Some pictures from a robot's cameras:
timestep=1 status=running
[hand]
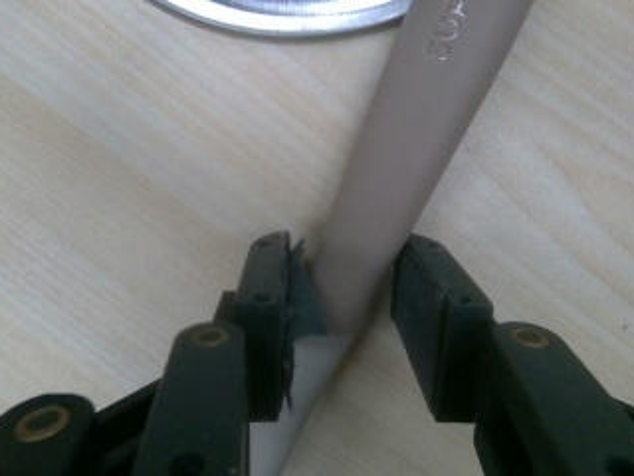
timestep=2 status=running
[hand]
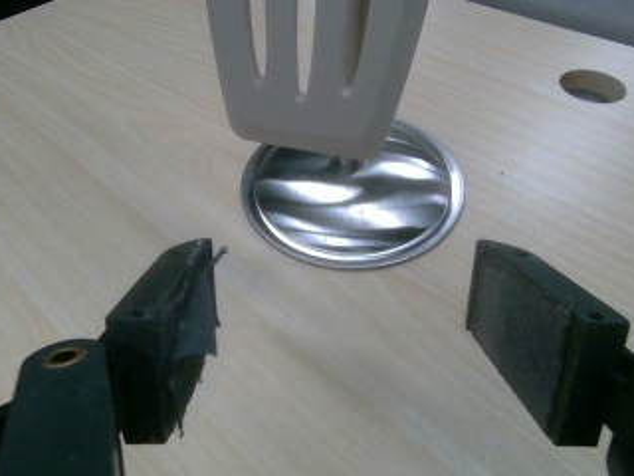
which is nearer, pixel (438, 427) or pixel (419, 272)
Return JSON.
{"result": "pixel (438, 427)"}
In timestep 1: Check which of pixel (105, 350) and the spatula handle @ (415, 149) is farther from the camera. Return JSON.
{"result": "pixel (105, 350)"}
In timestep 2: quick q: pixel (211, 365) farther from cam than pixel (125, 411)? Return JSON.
{"result": true}
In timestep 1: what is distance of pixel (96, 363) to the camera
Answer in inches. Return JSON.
{"result_in": 4.8}
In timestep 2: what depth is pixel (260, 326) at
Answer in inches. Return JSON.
{"result_in": 9.1}
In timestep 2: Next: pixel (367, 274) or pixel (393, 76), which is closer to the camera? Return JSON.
{"result": "pixel (393, 76)"}
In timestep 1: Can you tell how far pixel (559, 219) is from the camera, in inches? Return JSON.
{"result_in": 4.5}
